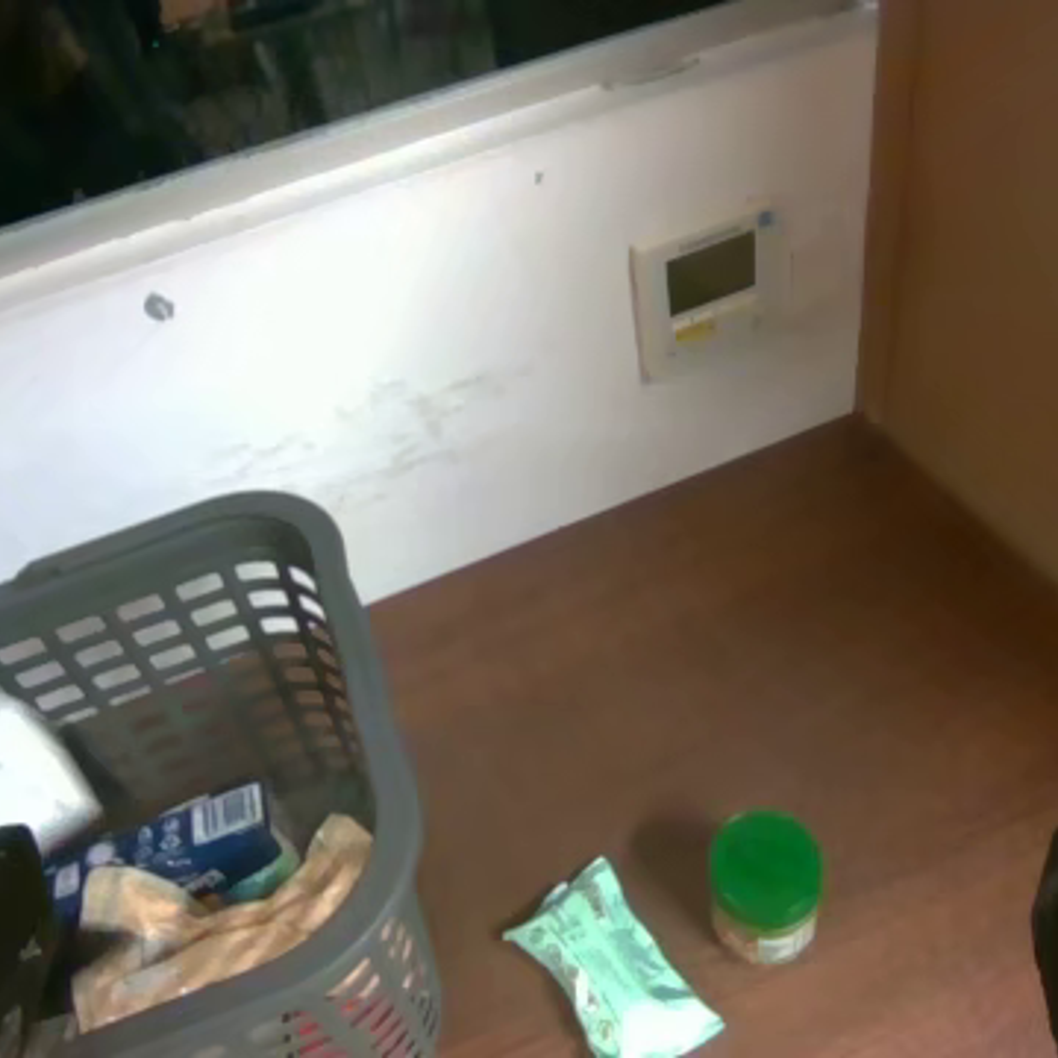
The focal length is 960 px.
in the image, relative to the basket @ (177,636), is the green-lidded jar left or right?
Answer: right
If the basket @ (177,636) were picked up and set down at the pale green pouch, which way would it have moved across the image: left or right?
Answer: right
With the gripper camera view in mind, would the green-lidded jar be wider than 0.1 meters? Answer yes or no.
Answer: No
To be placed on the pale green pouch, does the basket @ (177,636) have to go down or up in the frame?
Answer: down
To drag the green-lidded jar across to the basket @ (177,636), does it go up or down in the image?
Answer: up
